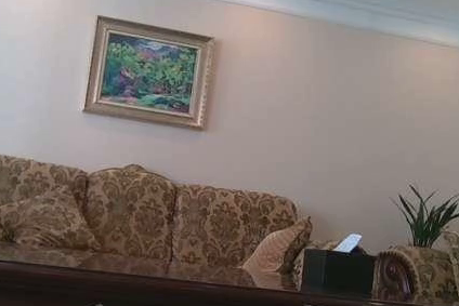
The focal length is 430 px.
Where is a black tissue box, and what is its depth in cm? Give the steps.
Pixel: (327, 270)
Edge pixels: (303, 268), (372, 273)
Span in the image = sqrt((372 - 303)^2 + (273 - 268)^2) = 69 px
True span: about 15.2 cm
Distance = focal length * true span / span in the image = 430 * 15.2 / 69 = 94.7 cm
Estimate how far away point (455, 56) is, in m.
3.150
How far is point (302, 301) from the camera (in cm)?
69.6
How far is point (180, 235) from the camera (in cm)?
244.4
